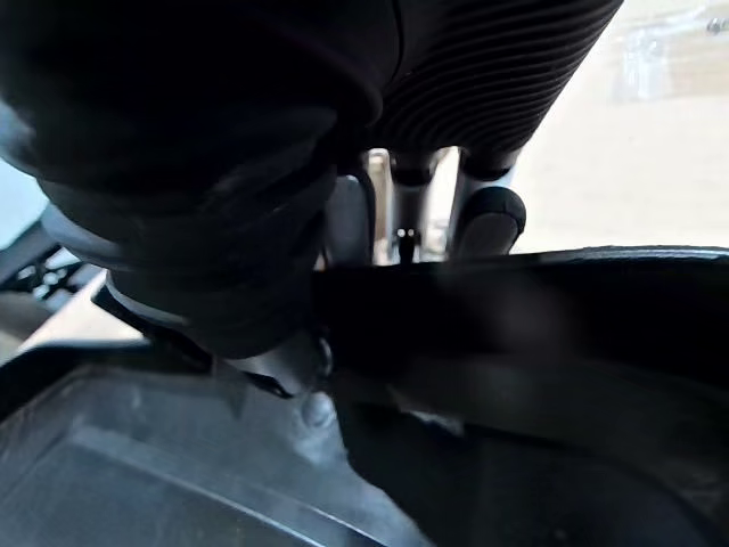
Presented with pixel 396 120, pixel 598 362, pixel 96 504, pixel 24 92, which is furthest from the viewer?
pixel 96 504

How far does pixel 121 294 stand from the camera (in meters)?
0.07

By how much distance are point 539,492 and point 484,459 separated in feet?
0.06

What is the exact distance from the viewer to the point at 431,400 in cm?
11.5

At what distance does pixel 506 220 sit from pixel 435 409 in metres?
0.07

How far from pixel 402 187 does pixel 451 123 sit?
0.04 metres

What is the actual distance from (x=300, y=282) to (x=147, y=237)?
0.103 feet

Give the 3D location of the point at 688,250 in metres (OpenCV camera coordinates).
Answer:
(0.061, -0.007, 0.062)

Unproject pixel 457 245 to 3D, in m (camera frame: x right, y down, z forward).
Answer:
(0.035, -0.014, 0.119)

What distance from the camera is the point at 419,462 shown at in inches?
4.74

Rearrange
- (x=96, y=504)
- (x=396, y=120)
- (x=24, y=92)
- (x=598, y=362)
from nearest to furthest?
(x=24, y=92), (x=396, y=120), (x=598, y=362), (x=96, y=504)

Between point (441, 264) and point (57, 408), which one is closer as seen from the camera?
point (441, 264)

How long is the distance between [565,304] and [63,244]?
0.357ft

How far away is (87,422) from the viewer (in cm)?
17.1

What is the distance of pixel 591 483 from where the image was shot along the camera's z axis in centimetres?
10.4

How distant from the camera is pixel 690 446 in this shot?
3.72 inches

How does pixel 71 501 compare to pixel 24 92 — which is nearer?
pixel 24 92

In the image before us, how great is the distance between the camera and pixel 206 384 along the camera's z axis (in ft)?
0.56

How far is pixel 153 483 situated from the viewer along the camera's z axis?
0.14 metres

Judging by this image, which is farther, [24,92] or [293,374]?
[293,374]

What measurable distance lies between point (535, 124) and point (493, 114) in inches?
1.10

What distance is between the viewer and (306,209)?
0.214ft

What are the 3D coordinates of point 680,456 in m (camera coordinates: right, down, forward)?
(0.092, 0.048, 0.096)
